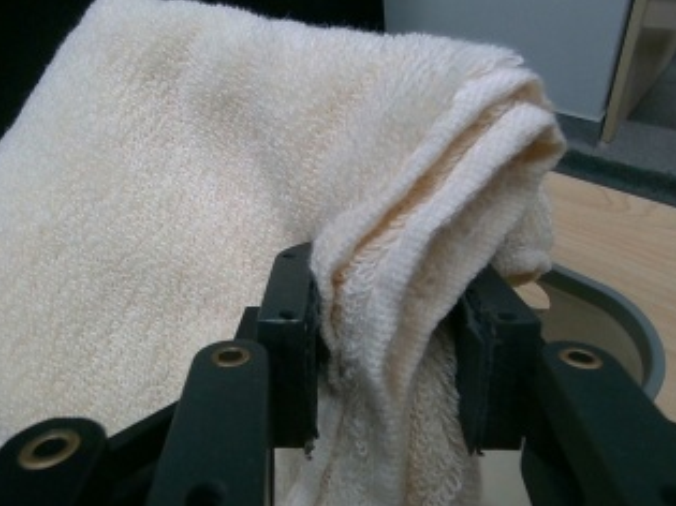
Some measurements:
**Question:** Of the two, the towel @ (149, 189) and the point at (355, 264), which one is farther back?
**Answer:** It's the towel @ (149, 189).

**Question:** Report the depth value at the point at (131, 264).
**Answer:** About 10.8 centimetres from the camera.

**Question:** Depth of the point at (338, 273) from the viewer?
**Answer:** The camera is 8.5 centimetres from the point at (338, 273).

**Question:** Quick sanity check: the point at (20, 155) more than 20 centimetres out from the camera? Reply YES or NO.
**Answer:** NO

**Question:** Depth estimate for the point at (357, 457), please.
**Answer:** Roughly 8.6 centimetres from the viewpoint.

**Question:** How far is the point at (183, 292) from where the picture was taken?
**Answer:** Its depth is about 10.4 centimetres.

